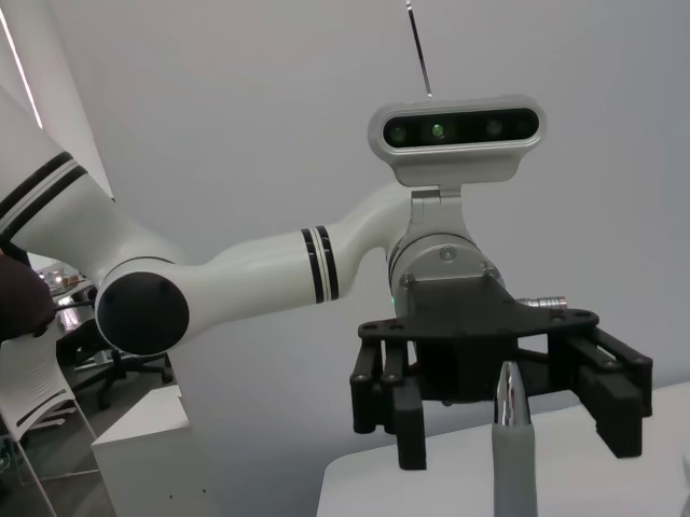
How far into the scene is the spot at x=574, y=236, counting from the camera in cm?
79.4 centimetres

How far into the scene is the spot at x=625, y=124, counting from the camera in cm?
76.2 centimetres

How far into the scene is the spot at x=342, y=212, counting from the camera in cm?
80.6 centimetres

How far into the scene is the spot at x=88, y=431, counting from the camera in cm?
317.1 centimetres

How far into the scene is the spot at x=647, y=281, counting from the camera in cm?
79.4 centimetres

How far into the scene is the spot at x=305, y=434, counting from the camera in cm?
85.8 centimetres

